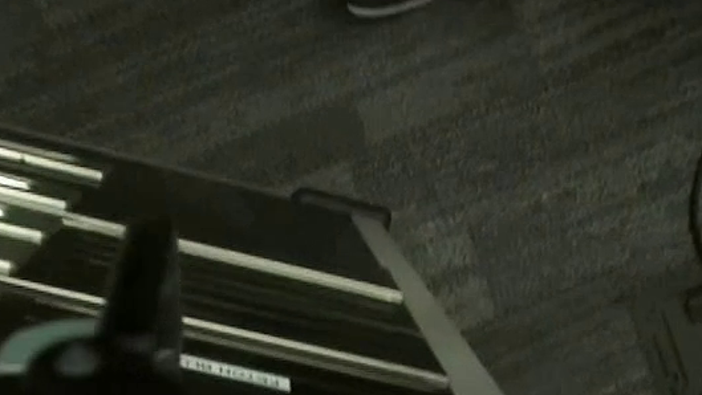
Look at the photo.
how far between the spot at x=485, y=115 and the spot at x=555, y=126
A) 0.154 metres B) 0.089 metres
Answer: B)
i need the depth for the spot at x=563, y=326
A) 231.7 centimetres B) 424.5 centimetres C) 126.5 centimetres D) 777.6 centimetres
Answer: C)
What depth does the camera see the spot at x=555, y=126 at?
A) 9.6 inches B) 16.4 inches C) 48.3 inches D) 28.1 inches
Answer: C)
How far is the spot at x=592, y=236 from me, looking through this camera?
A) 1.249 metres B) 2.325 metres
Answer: A)
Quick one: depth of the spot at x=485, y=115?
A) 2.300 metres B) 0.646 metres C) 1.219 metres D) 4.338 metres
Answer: C)
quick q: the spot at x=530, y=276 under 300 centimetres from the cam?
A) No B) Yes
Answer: B)
